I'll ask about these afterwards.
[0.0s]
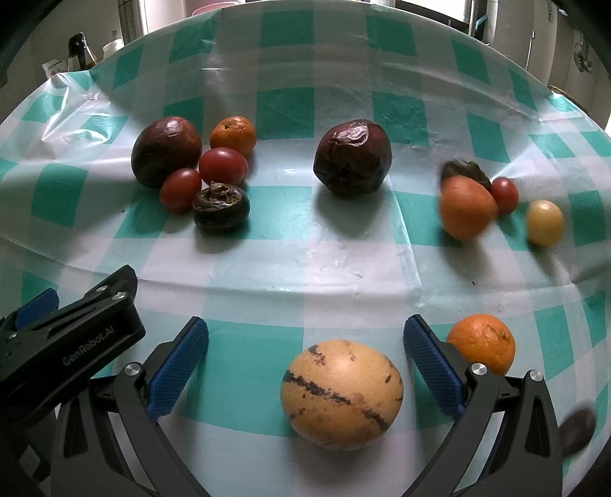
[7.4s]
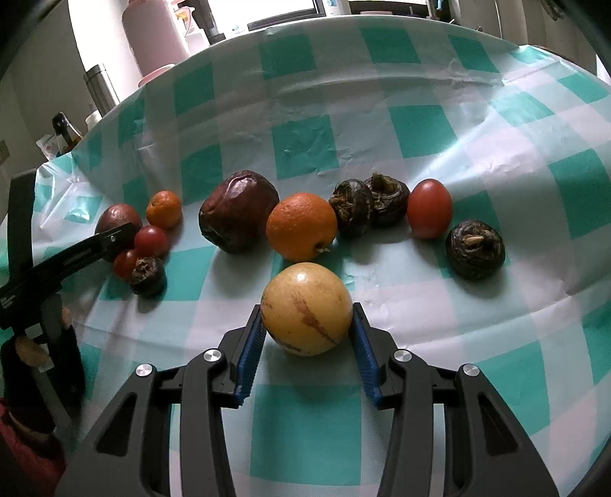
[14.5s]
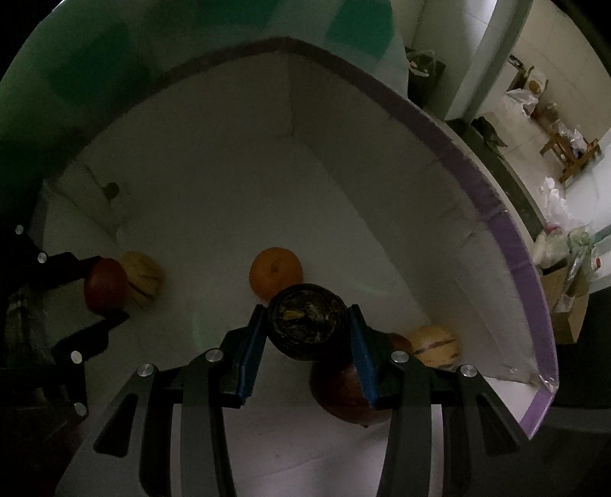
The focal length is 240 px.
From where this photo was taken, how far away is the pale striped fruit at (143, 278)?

Somewhere near 6.2 in.

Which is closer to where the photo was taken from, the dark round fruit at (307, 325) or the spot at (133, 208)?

I'd say the dark round fruit at (307, 325).

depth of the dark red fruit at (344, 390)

The dark red fruit at (344, 390) sits about 4.5 in away.

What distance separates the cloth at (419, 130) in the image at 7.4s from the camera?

Maybe 7.1 in.

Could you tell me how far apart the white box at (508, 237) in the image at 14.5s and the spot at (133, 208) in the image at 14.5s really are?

Close to 12.4 in.

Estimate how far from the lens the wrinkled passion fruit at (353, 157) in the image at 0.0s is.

Depth: 5.7 in.

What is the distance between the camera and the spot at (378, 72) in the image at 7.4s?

About 7.1 in from the camera.

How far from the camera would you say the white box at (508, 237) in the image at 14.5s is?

That's 3.3 in.

